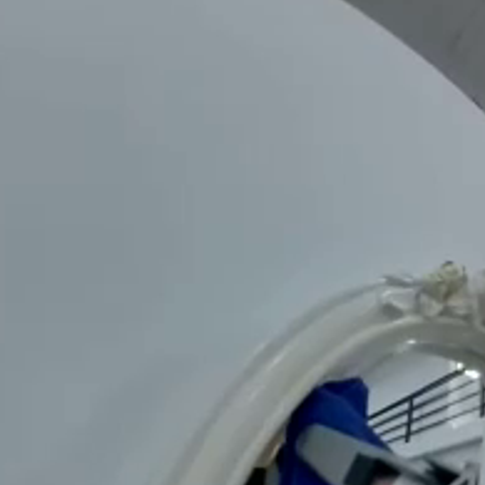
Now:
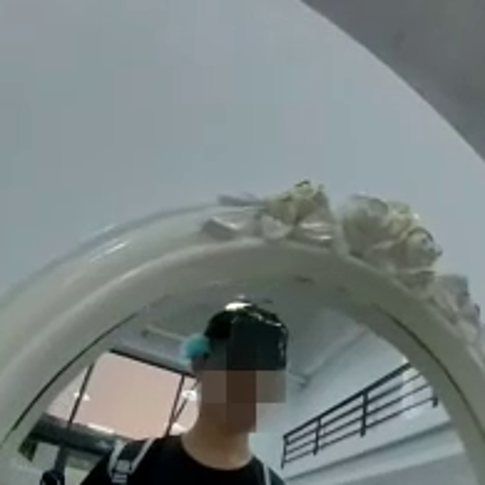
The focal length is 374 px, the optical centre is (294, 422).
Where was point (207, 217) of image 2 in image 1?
[383, 299]
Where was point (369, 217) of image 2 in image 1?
out of view
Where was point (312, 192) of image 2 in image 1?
[457, 273]
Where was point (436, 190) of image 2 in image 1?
out of view
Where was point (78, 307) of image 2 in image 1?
[299, 382]
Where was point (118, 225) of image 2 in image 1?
[312, 303]
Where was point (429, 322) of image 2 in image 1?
out of view
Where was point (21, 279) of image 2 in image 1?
[248, 355]
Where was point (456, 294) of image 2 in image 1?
out of view
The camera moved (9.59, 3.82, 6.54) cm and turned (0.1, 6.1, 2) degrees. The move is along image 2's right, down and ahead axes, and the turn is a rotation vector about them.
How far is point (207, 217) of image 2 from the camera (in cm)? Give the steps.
Same point in image 1: (383, 299)
Lens distortion: too large to triangulate
Estimated depth ≈ 23.5 cm
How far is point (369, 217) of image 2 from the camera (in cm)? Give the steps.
Same point in image 1: out of view, so can't triangulate
Estimated depth ≈ 28.8 cm
